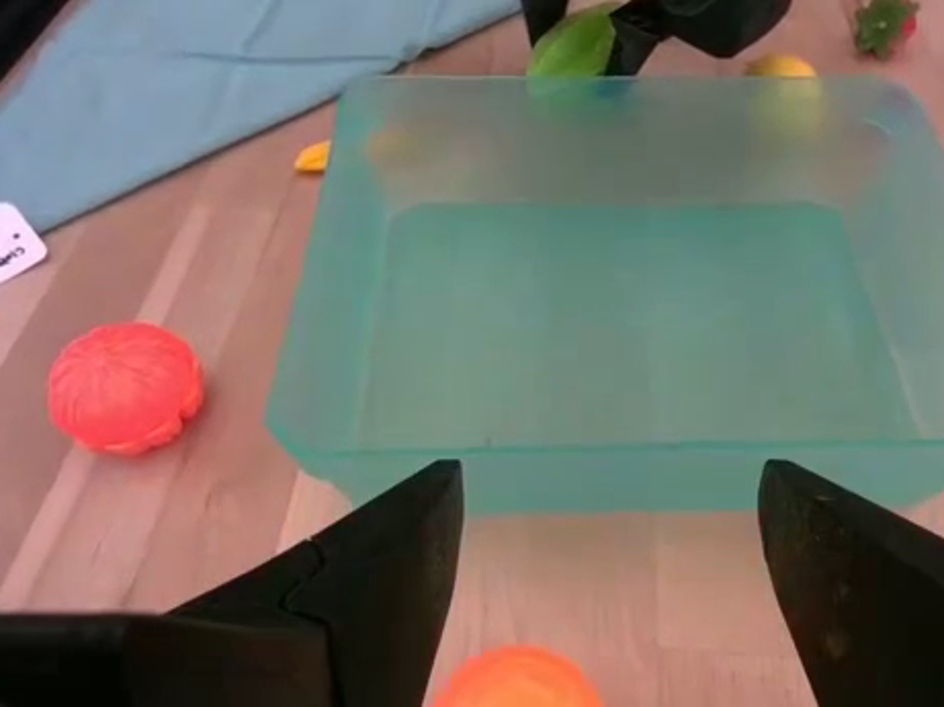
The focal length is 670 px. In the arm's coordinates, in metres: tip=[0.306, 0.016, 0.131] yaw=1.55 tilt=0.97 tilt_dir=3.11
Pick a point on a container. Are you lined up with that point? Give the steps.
Container: pixel (656, 285)
Where the gripper would land if lowered straight down: (579, 671)
Gap right in the picture ≈ 0.039 m
Gap up in the picture ≈ 0.169 m
Picture right, in the arm's axes = (cos(yaw), sin(yaw)) = (cos(1.55), sin(1.55)) = (0.021, 1.000)
Picture up, in the arm's axes = (-sin(yaw), cos(yaw)) = (-1.000, 0.021)
Move = gap right × picture right + gap up × picture up = 0.039 × (0.021, 1.000) + 0.169 × (-1.000, 0.021) = (-0.168, 0.043) m
New position = tip + move = (0.306, 0.016) + (-0.168, 0.043) = (0.138, 0.059) m
Distance to move = √((-0.168)² + 0.043²) = 0.173 m
Lined up (within 0.02 m)? 0.173 ≥ 0.02, so no
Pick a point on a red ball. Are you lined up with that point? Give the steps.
Red ball: pixel (127, 369)
Where the gripper would land if lowered straight down: (579, 671)
Gap right in the picture ≈ -0.166 m
Gap up in the picture ≈ 0.094 m
Picture right, in the arm's axes = (cos(yaw), sin(yaw)) = (cos(1.55), sin(1.55)) = (0.021, 1.000)
Picture up, in the arm's axes = (-sin(yaw), cos(yaw)) = (-1.000, 0.021)
Move = gap right × picture right + gap up × picture up = -0.166 × (0.021, 1.000) + 0.094 × (-1.000, 0.021) = (-0.097, -0.164) m
New position = tip + move = (0.306, 0.016) + (-0.097, -0.164) = (0.209, -0.148) m
Distance to move = √((-0.097)² + (-0.164)²) = 0.191 m
Lined up (within 0.02 m)? 0.191 ≥ 0.02, so no
